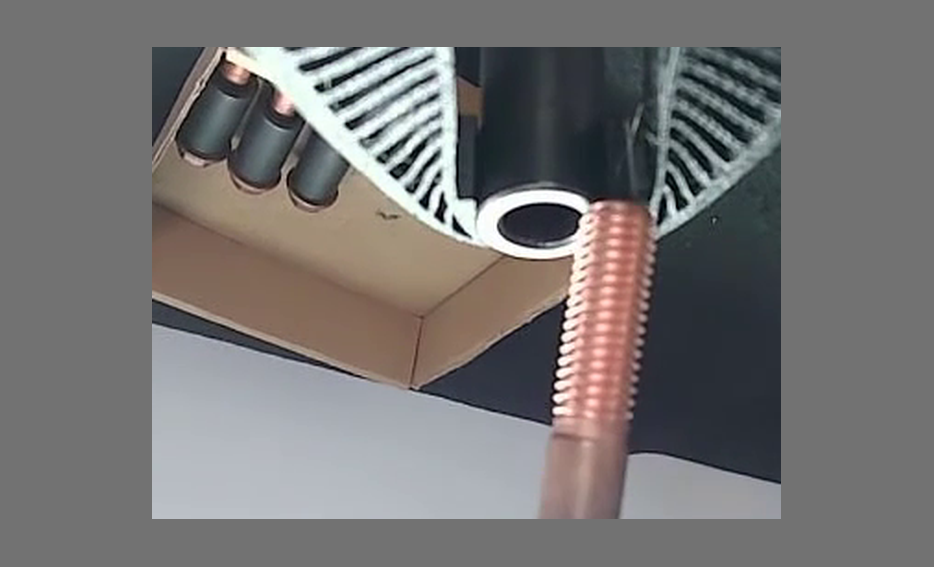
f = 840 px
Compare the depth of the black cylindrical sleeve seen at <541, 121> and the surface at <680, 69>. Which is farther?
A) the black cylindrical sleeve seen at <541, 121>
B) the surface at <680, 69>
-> A
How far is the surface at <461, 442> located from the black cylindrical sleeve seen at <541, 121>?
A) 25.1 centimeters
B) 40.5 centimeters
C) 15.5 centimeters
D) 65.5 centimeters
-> B
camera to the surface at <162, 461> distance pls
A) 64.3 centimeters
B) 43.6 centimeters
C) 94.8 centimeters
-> B
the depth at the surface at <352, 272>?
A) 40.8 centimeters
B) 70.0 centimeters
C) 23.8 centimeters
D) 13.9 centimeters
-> A
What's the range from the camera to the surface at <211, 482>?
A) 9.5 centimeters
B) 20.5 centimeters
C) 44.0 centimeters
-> C
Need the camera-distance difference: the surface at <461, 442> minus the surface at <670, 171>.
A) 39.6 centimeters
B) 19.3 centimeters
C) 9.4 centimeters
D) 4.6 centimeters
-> A
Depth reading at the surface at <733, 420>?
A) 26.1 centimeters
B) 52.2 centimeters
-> B
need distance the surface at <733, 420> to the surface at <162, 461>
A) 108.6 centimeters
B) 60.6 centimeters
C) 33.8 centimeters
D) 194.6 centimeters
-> C
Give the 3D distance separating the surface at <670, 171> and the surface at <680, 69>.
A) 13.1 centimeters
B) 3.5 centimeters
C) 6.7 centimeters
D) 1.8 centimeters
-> D
